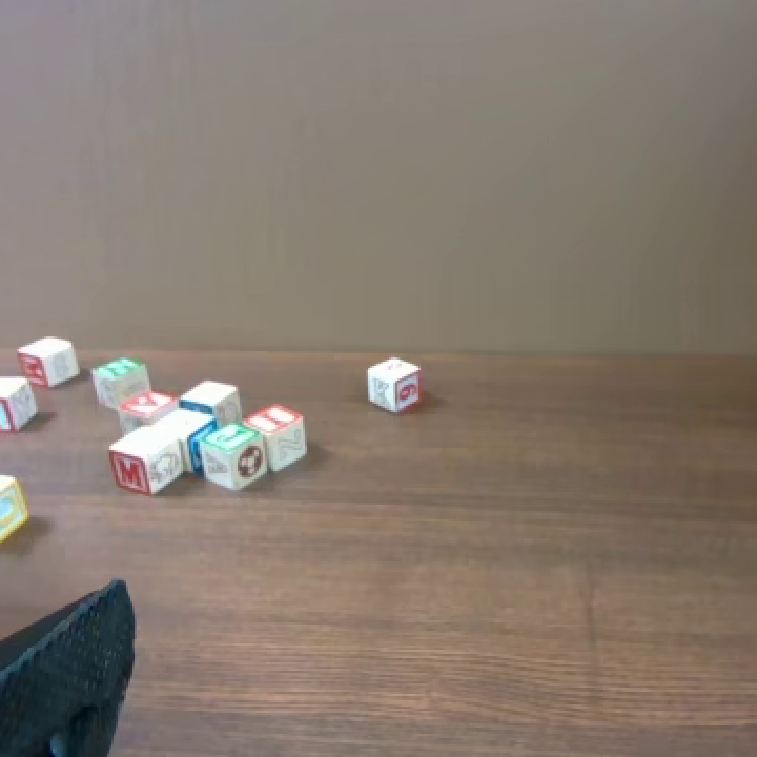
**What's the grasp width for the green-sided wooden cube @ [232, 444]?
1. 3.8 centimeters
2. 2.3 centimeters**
1

